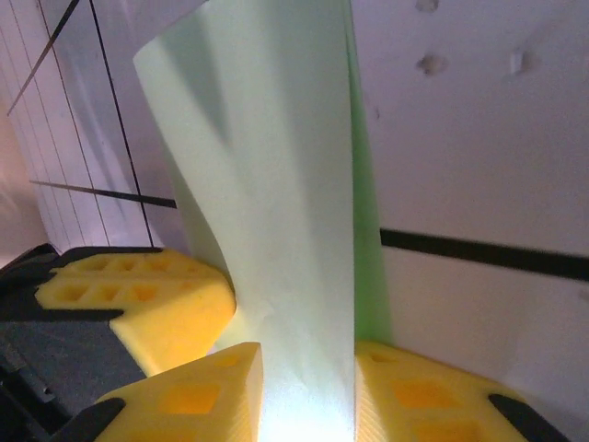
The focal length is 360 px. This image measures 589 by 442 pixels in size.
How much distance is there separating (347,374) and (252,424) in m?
0.031

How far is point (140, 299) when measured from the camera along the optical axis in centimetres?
12.4

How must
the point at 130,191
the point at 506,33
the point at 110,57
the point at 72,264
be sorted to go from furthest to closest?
the point at 130,191, the point at 110,57, the point at 72,264, the point at 506,33

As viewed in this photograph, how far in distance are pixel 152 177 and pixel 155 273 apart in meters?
0.053

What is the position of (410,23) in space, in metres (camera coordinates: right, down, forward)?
(0.019, -0.034, 0.060)

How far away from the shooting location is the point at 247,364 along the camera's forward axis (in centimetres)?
7.6

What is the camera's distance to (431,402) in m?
0.068

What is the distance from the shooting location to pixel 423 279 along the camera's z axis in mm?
72

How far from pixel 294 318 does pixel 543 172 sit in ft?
0.255

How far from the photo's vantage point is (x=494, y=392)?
0.208ft

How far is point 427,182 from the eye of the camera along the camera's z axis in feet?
0.217

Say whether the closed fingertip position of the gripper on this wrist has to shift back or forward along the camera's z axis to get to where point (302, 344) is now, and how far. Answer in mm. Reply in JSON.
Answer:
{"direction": "forward", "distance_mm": 19}

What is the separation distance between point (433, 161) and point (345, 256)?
3.2 centimetres

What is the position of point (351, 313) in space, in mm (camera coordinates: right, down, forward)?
(14, 22, 91)

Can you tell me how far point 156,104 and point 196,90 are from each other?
3.3 centimetres

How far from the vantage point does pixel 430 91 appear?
0.061 m

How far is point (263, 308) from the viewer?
123 millimetres

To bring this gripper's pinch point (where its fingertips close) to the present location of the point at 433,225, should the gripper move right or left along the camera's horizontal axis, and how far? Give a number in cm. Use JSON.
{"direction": "right", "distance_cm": 2.4}

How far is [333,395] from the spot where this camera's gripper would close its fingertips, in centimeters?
2.3

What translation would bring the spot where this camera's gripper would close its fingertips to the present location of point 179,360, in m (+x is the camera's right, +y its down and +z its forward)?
(-0.040, 0.010, 0.026)

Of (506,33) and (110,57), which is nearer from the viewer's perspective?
(506,33)

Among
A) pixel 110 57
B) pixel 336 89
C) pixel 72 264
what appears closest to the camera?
pixel 336 89

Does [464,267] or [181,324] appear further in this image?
[181,324]

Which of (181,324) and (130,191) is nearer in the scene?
(181,324)

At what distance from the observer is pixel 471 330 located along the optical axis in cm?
6.8

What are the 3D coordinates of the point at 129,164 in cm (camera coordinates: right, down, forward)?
(-8.5, -3.1, 18.6)

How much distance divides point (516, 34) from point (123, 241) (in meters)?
0.240
